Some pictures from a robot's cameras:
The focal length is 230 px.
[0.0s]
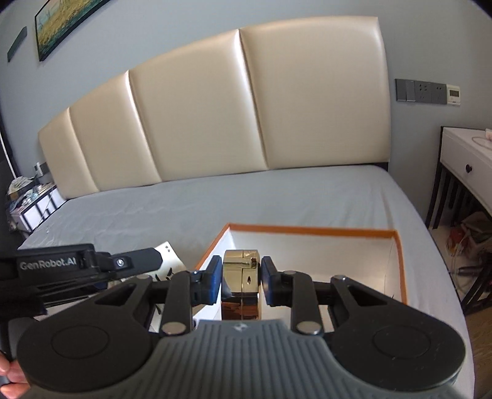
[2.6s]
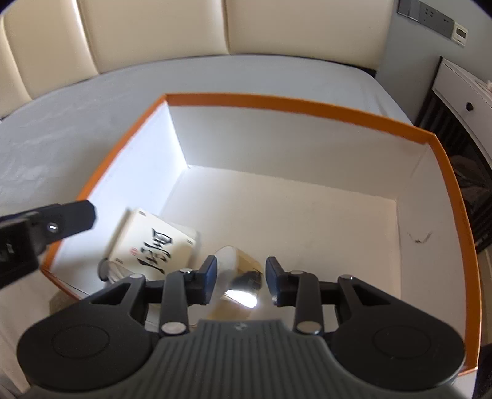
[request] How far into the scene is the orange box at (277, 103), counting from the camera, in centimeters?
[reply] ~20.5 cm
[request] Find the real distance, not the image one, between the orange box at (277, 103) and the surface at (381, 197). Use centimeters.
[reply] ~18.0 cm
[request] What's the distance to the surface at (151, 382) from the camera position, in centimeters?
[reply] ~3.6 cm
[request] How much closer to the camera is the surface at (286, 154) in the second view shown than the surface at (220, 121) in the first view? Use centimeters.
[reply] 53.0 cm
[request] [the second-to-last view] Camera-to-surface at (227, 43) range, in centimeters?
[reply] ~62.1 cm
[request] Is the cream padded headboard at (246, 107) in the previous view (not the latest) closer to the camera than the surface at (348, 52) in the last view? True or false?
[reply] false
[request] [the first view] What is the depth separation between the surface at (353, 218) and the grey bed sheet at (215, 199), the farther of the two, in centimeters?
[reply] ~23.9 cm
